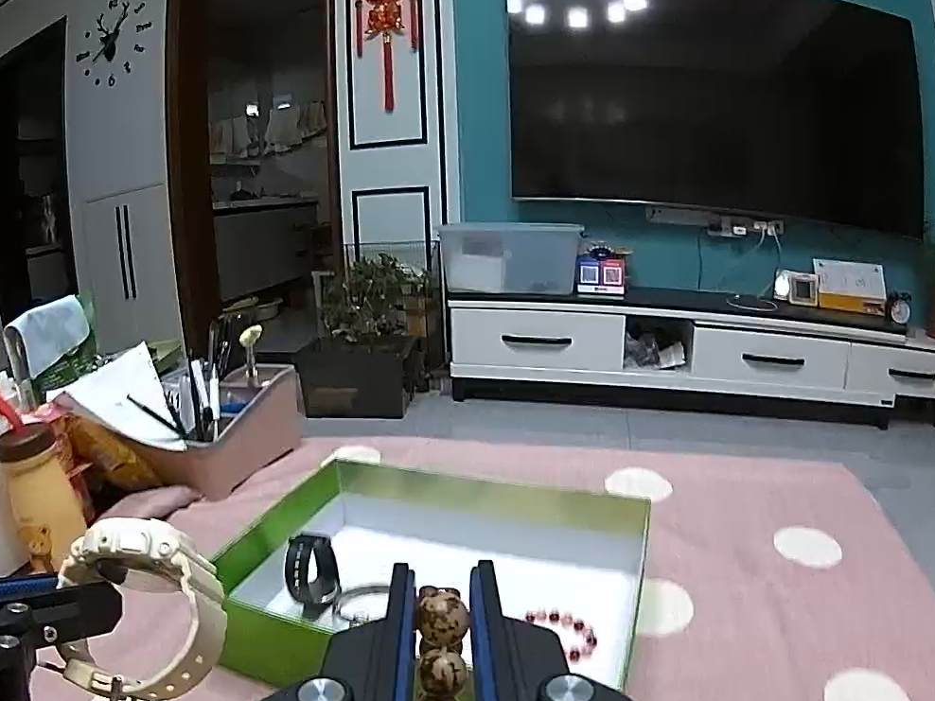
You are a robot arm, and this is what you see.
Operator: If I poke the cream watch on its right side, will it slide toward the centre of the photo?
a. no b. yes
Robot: a
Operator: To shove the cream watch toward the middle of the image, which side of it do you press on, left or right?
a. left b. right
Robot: a
